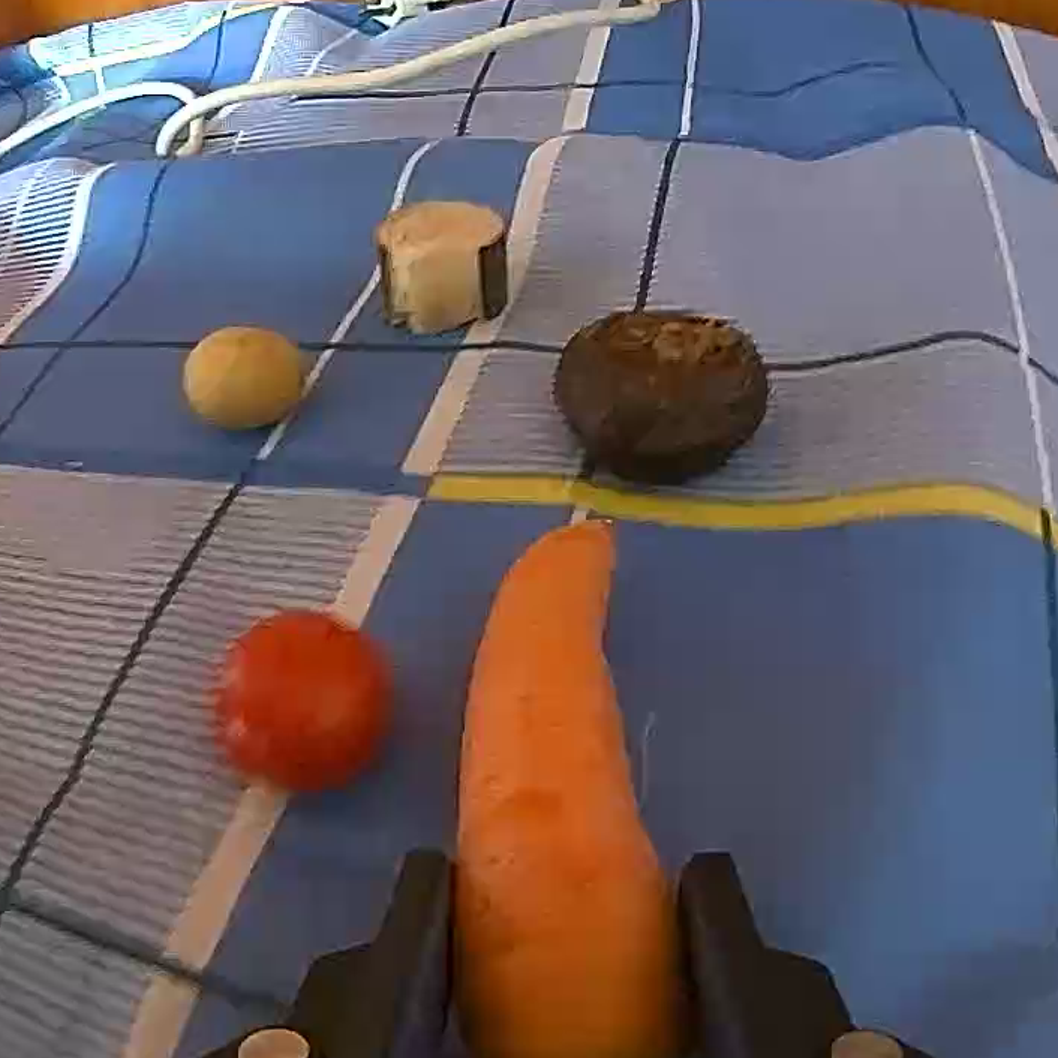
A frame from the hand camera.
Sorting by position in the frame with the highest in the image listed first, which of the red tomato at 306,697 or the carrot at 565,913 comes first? The red tomato.
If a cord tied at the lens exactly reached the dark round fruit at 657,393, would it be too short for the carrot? No.
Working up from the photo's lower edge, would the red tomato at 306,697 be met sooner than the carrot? No.
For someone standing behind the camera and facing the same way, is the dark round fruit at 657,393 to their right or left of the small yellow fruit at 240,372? Right.
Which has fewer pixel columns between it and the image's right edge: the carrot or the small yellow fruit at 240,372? The carrot.
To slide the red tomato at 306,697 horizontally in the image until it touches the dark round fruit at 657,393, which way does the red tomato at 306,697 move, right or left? Right.
